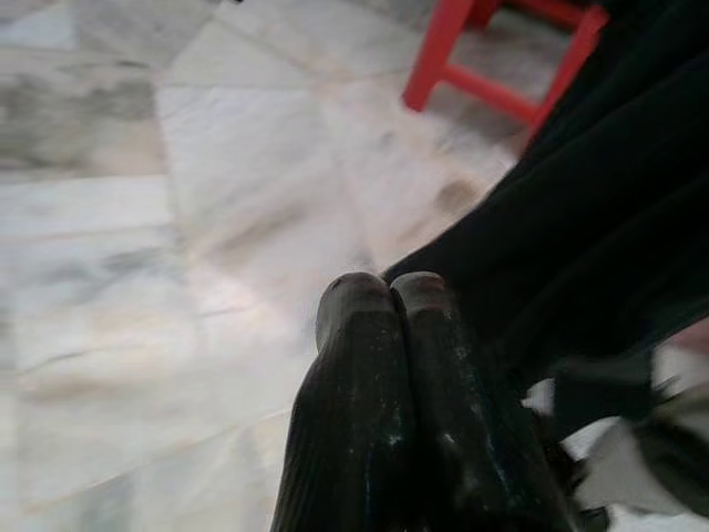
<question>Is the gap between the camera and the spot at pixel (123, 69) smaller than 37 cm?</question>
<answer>No</answer>
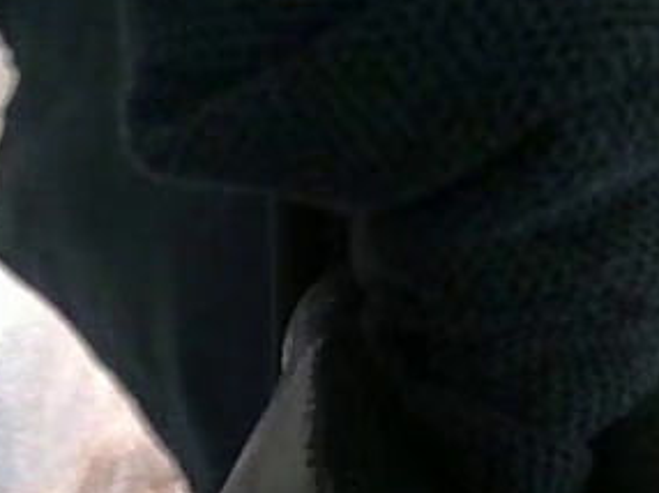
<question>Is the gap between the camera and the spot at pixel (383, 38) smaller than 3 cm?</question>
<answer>No</answer>
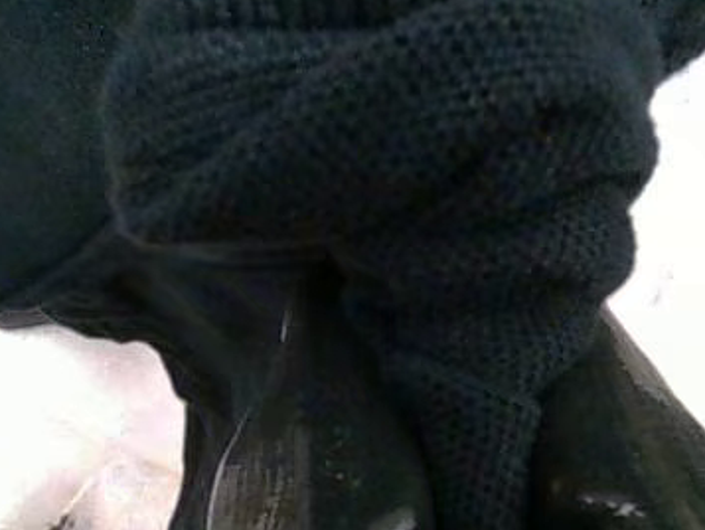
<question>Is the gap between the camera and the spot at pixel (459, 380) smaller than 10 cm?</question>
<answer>Yes</answer>
